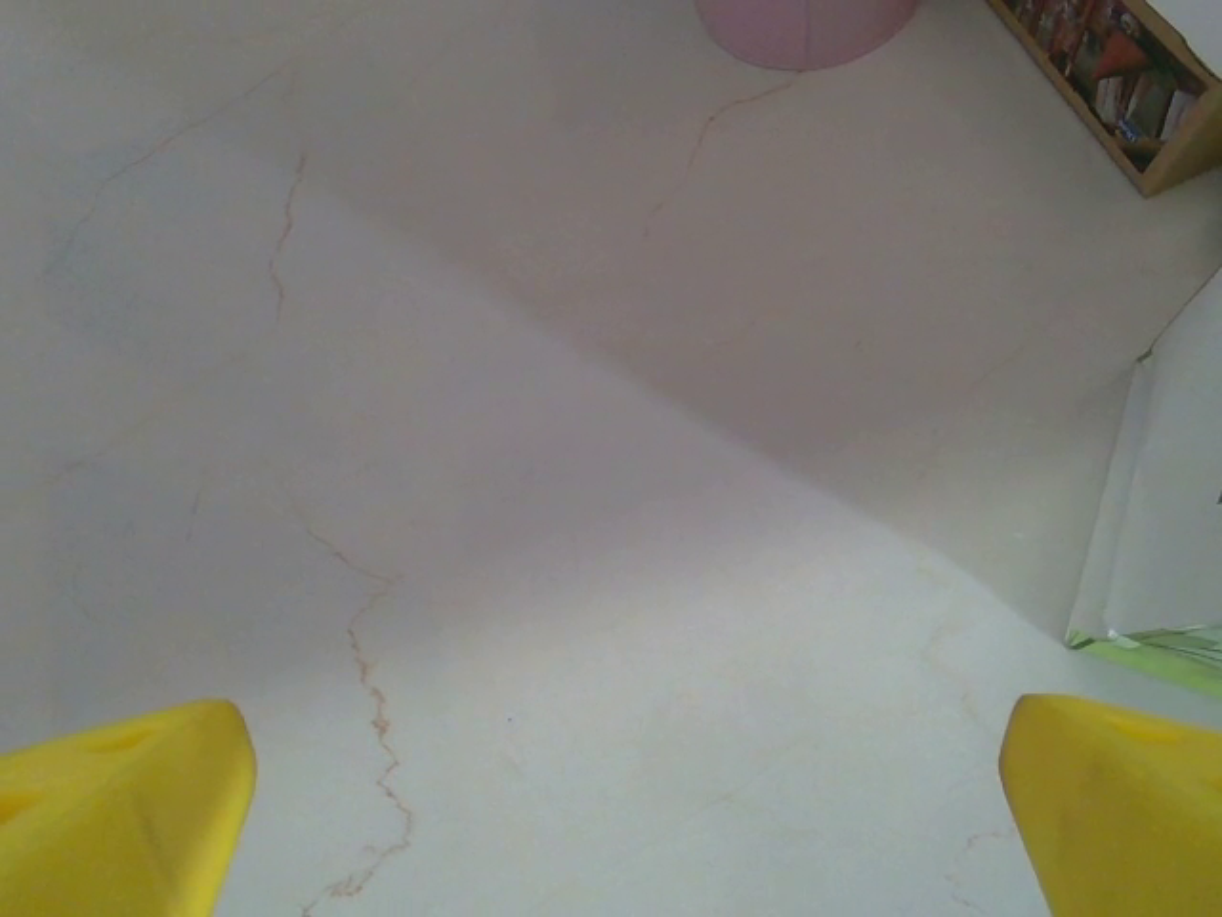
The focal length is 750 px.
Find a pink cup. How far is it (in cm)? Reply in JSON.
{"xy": [766, 33], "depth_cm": 32.5}
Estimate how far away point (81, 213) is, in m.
0.41
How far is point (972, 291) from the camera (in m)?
0.29
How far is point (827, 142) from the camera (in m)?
0.32
